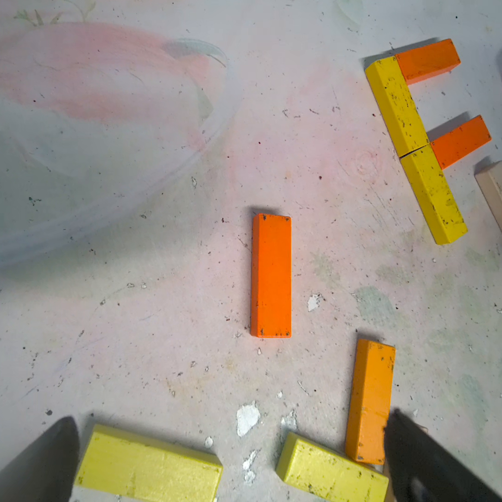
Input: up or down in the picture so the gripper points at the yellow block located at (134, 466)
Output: down
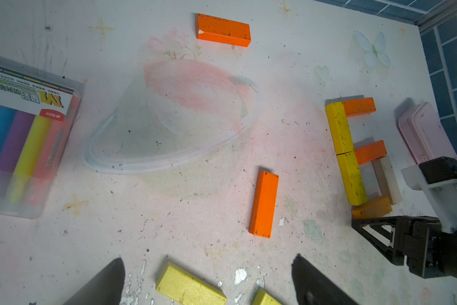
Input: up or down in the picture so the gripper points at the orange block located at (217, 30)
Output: up
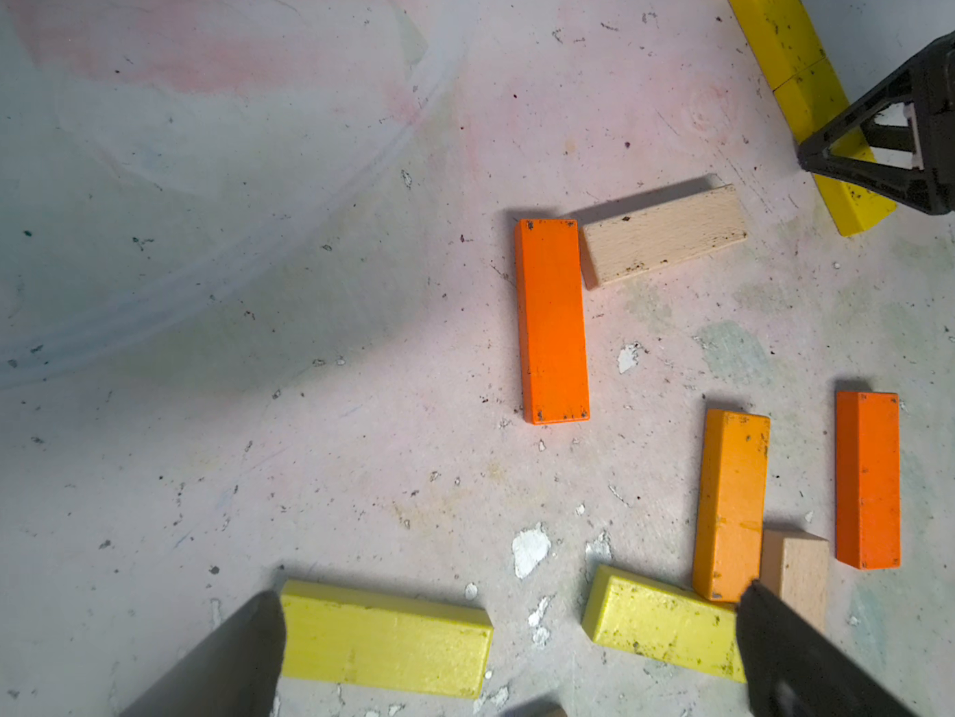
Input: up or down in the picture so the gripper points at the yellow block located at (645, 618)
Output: down
